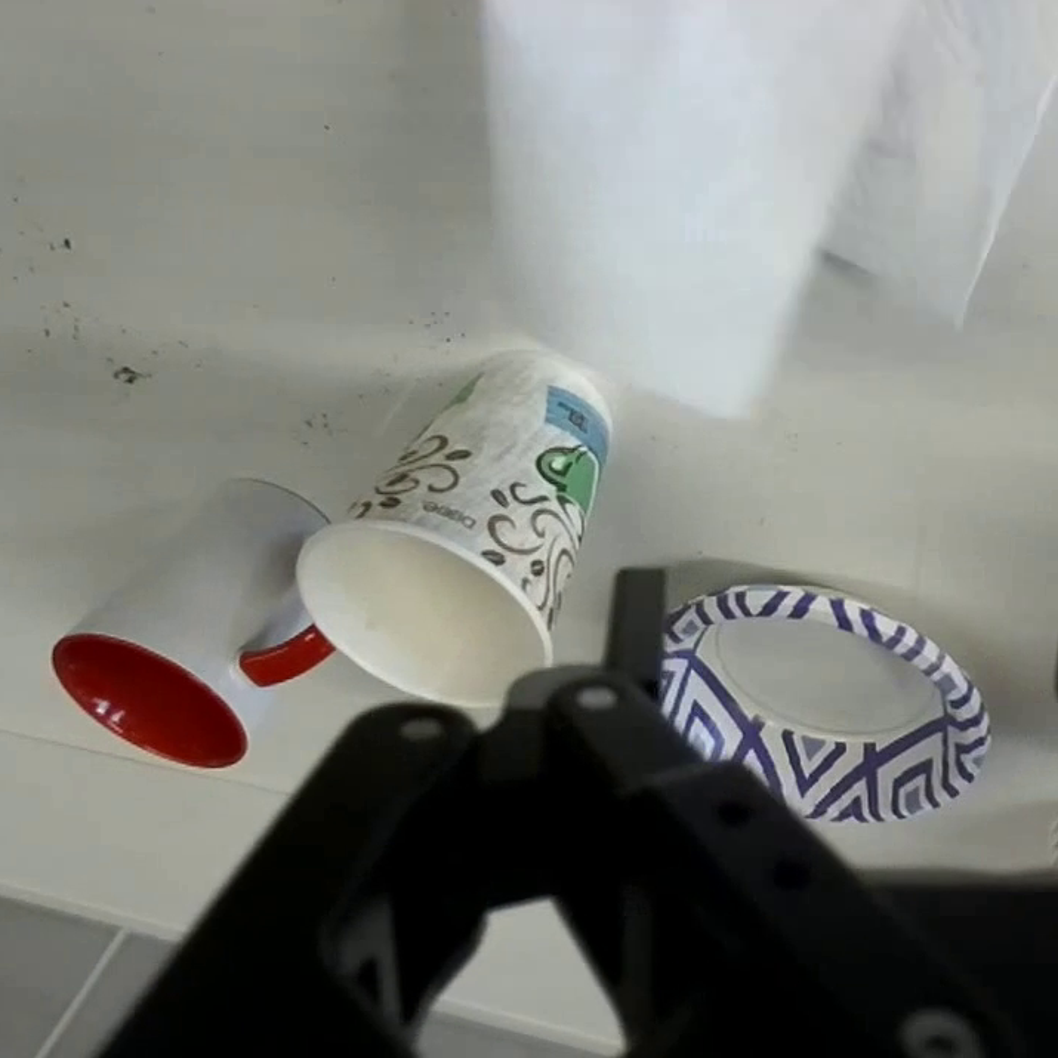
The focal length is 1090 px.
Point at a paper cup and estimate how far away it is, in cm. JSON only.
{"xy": [435, 574], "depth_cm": 37.7}
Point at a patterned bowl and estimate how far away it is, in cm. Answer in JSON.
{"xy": [816, 697], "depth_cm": 50.3}
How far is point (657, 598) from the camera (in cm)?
15.8
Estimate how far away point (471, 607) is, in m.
0.377
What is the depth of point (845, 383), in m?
0.384
